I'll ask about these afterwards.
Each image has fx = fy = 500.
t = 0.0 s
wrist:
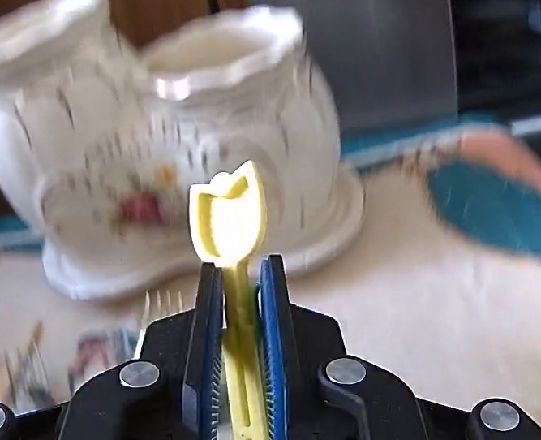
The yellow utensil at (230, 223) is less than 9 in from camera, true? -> Yes
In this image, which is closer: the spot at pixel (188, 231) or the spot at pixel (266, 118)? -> spot at pixel (266, 118)
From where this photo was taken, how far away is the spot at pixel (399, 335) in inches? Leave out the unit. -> 8.4
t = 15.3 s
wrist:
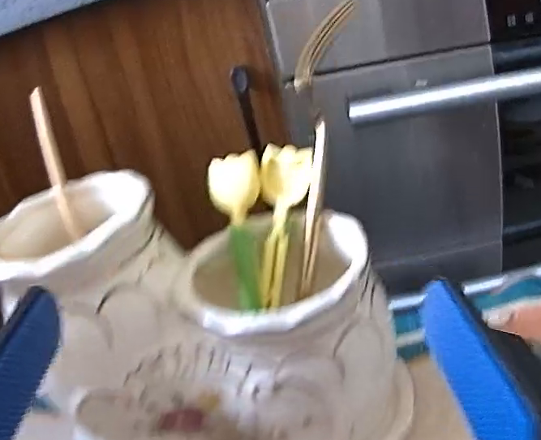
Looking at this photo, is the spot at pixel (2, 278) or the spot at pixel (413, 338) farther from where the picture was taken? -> spot at pixel (413, 338)
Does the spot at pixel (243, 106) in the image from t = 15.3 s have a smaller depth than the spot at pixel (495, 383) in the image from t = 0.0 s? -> No
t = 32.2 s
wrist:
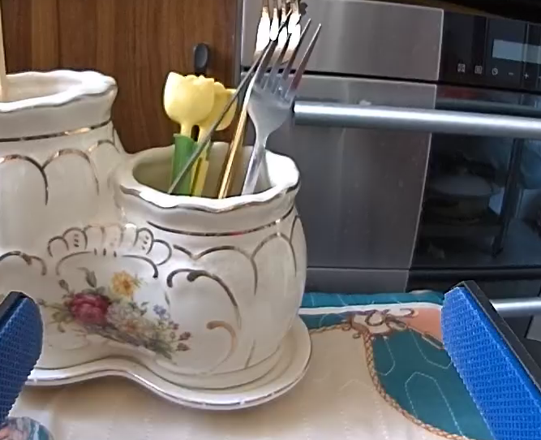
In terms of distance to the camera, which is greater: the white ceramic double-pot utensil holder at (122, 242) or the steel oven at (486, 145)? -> steel oven
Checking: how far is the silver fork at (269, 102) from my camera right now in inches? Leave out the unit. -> 9.8
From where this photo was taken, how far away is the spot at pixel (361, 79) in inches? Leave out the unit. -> 18.5
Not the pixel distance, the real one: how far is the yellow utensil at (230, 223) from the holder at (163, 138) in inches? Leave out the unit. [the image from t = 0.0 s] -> 3.7
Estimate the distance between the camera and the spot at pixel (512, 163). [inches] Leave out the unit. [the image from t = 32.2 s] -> 20.0
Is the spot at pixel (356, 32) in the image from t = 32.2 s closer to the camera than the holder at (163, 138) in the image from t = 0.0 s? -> No
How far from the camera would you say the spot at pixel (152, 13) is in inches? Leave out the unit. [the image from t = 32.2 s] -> 17.4
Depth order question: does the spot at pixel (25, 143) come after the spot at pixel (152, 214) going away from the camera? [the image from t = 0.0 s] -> No
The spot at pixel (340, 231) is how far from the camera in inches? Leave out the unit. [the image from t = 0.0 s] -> 9.6
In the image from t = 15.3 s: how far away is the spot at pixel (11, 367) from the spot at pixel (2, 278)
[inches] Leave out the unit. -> 4.0
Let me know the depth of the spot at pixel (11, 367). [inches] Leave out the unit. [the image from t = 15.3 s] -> 3.4
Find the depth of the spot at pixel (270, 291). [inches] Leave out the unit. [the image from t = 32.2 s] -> 8.1
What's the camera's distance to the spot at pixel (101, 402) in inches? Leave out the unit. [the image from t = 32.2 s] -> 9.1
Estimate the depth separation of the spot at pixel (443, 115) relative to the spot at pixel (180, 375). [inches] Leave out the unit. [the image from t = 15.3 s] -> 9.8
